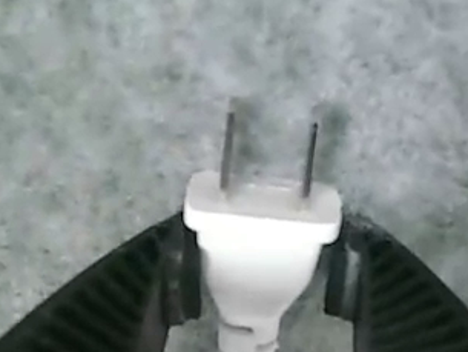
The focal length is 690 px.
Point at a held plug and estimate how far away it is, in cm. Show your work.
Location: (266, 211)
Edge pixels: (184, 213), (312, 275)
Span in the image = sqrt((312 - 184)^2 + (275 - 213)^2) = 142 px
Physical span: about 2.4 cm
Distance = focal length * physical span / span in the image = 690 * 2.4 / 142 = 11.7 cm
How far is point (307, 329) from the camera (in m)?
0.131
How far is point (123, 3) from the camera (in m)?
0.105
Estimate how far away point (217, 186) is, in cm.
11.5
